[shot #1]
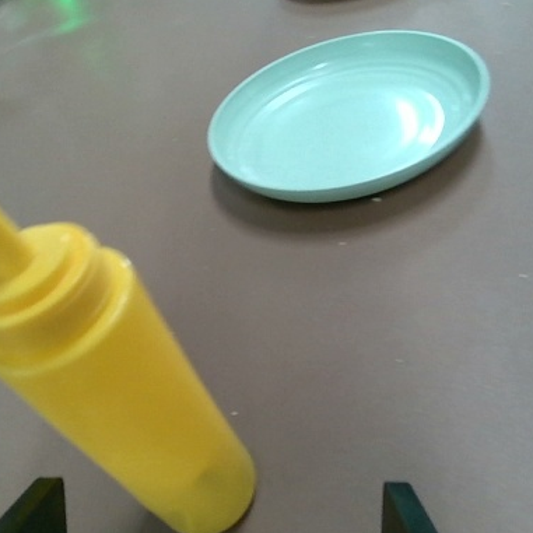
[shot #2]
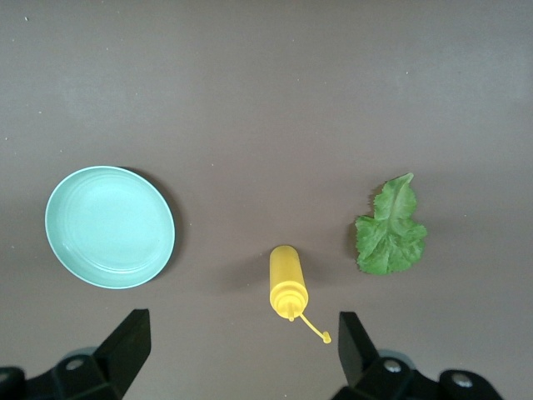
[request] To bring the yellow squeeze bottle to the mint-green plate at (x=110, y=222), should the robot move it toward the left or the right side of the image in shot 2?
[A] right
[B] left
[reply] [B]
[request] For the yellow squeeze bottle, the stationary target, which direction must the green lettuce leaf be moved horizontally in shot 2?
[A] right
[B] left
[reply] [B]
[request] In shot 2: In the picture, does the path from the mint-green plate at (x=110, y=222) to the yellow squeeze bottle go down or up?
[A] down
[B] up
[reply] [A]
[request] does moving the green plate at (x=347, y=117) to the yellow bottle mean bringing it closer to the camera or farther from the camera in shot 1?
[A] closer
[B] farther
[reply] [A]
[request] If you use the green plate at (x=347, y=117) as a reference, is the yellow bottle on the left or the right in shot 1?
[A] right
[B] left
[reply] [B]
